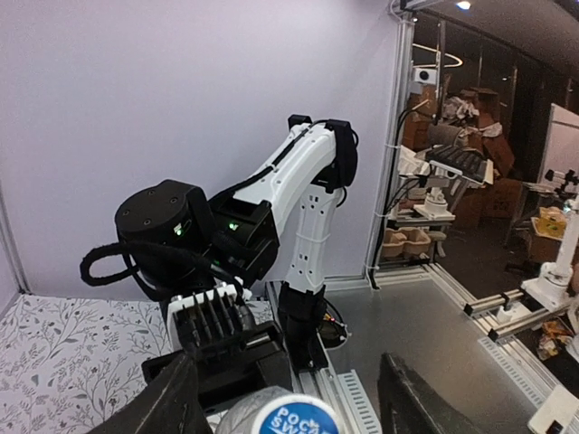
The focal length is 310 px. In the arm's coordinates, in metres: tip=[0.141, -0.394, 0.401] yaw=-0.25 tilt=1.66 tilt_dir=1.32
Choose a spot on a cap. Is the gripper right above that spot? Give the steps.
Cap: at (294, 417)
Where the gripper would land: below the image
Gap right in the image ≈ 0.003 m
Gap up in the image ≈ -0.018 m, ignoring height (the point only appears above the landing spot because of the viewpoint)
Image right, in the arm's axes = (cos(yaw), sin(yaw)) = (cos(-0.25), sin(-0.25)) = (0.969, -0.247)
Image up, in the arm's axes = (-sin(yaw), cos(yaw)) = (0.247, 0.969)
Move = gap right × image right + gap up × image up = 0.003 × (0.969, -0.247) + (-0.018) × (0.247, 0.969) = (-0.002, -0.018) m
Target = tip + move = (0.141, -0.394) + (-0.002, -0.018) = (0.139, -0.412) m
Length of the move = √((-0.002)² + (-0.018)²) = 0.018 m
Lined up (within 0.02 m)? 0.018 < 0.02, so yes
